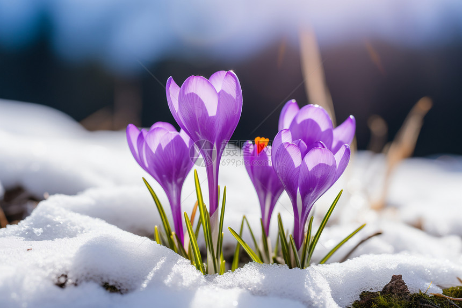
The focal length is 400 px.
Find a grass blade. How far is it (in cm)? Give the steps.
Position in the image: (204, 221)
Edges: (195, 169), (215, 271)
Apparent span = √((215 − 195)² + (271 − 169)²) = 104 px
Physical span ≈ 5.8 cm
Distance = focal length × physical span / apparent span = 400 × 5.8 / 104 = 22.3 cm
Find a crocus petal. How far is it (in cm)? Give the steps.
Position in the image: (229, 106)
Edges: (225, 143), (231, 71)
Apparent span = √((231 − 225)² + (143 − 71)²) = 72 px
Physical span ≈ 3.7 cm
Distance = focal length × physical span / apparent span = 400 × 3.7 / 72 = 20.6 cm
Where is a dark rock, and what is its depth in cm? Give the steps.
Position in the image: (396, 287)
Edges: (386, 284), (409, 292)
Apparent span = √((409 − 386)² + (292 − 284)²) = 24 px
Physical span ≈ 1.3 cm
Distance = focal length × physical span / apparent span = 400 × 1.3 / 24 = 21.7 cm
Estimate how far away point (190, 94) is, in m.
0.20
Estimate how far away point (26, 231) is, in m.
0.23
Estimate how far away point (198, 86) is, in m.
0.20
